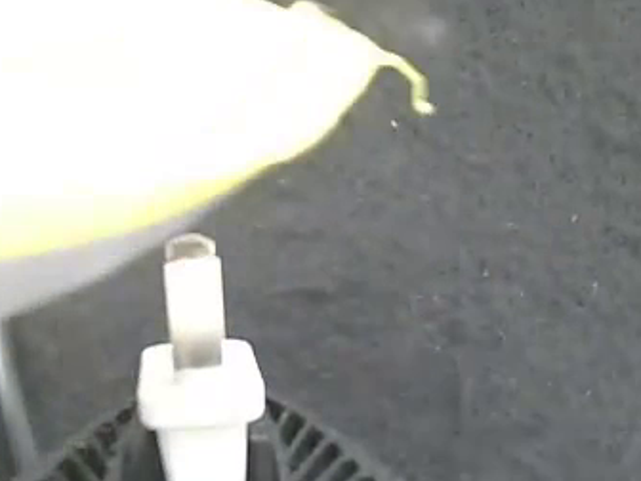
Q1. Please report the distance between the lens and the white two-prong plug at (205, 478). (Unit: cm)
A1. 11.4

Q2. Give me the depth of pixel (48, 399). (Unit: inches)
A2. 6.6

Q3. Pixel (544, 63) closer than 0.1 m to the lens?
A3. no

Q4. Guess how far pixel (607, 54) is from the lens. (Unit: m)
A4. 0.241

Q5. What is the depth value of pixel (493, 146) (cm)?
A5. 22.0

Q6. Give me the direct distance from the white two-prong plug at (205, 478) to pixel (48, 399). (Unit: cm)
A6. 6.7

